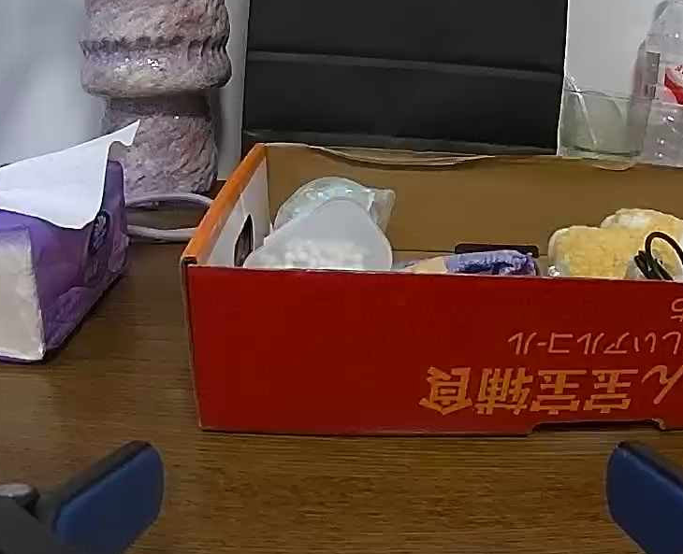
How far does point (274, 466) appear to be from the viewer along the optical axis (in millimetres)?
248

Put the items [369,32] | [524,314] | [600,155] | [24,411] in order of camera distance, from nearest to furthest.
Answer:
[524,314]
[24,411]
[369,32]
[600,155]

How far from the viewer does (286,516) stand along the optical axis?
223 millimetres

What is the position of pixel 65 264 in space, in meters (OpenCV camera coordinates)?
(-0.133, -0.006, 0.318)

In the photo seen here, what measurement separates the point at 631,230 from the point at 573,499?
17.7cm

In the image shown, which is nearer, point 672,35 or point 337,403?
point 337,403

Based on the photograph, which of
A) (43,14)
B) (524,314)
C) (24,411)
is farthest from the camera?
(43,14)

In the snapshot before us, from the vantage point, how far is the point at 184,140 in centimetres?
57.5

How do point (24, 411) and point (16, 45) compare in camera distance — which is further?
point (16, 45)

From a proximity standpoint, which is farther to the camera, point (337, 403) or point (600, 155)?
point (600, 155)

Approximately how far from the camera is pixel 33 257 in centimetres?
29.0

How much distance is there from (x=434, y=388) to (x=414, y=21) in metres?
0.357

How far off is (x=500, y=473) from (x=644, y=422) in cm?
7.5

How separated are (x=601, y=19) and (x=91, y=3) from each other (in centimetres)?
46.5

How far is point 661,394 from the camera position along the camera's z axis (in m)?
0.258

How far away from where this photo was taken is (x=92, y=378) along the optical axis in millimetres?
304

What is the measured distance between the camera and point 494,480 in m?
0.241

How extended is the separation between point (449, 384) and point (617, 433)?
0.256 ft

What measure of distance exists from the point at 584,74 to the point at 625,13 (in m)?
0.075

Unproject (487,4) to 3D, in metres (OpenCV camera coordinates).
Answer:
(0.112, -0.213, 0.507)

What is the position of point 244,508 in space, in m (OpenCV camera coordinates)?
(-0.033, 0.078, 0.226)

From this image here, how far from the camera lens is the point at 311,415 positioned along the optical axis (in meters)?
0.262

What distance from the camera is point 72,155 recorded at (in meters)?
0.343
